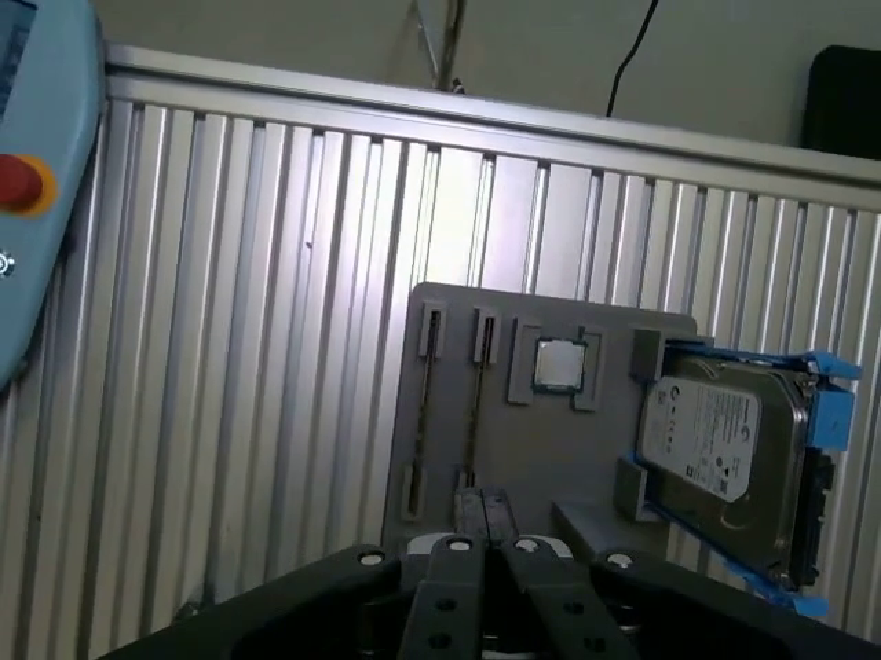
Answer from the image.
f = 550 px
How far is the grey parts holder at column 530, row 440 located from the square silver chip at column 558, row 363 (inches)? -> About 2.3 inches
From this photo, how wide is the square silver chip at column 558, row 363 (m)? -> About 0.032 metres
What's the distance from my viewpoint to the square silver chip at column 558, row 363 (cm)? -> About 36.8 centimetres
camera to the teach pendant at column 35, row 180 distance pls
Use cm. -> About 31.8 centimetres
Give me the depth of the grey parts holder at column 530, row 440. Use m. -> About 0.380 metres
